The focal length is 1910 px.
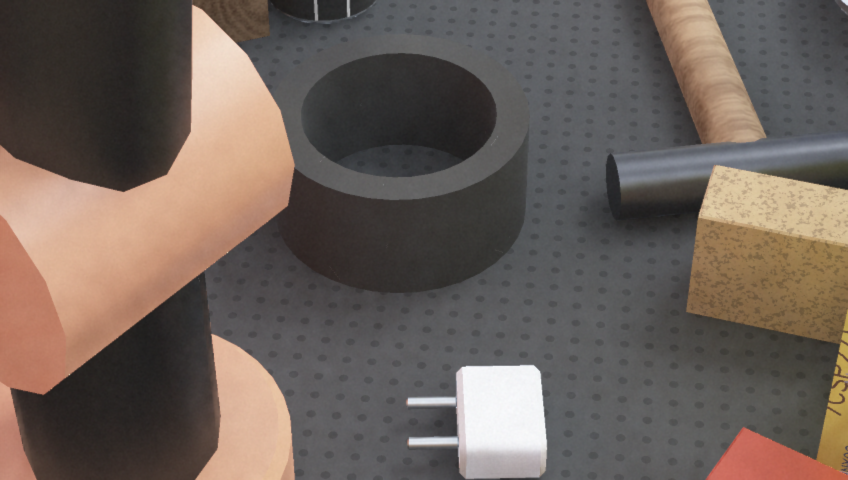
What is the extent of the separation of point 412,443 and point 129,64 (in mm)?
221

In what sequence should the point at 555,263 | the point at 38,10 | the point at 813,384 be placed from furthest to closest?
the point at 555,263, the point at 813,384, the point at 38,10

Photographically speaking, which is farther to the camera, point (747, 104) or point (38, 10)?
point (747, 104)

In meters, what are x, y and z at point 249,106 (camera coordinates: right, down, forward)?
(-0.050, -0.039, 0.552)

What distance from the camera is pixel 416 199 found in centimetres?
70.3

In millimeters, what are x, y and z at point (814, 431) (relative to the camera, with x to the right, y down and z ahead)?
(140, 68, 683)

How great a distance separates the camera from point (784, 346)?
2.343 ft

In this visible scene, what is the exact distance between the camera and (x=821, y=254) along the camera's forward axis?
0.688 meters

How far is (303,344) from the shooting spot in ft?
2.349

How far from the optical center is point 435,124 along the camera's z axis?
2.590 ft

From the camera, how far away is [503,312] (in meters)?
0.728

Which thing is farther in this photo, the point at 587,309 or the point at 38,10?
the point at 587,309

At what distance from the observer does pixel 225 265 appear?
0.747m

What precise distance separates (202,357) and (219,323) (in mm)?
125

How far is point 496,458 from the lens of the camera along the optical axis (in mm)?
657

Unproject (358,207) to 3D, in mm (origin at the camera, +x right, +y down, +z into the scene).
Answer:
(-24, -12, 709)

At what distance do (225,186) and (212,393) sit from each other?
95 mm

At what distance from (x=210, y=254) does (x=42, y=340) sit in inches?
2.30

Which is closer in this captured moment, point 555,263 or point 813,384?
point 813,384

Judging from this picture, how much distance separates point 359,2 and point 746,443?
0.323 metres

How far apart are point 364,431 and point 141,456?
0.354ft

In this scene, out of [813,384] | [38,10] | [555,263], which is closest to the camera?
[38,10]

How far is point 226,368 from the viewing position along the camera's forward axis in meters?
0.659
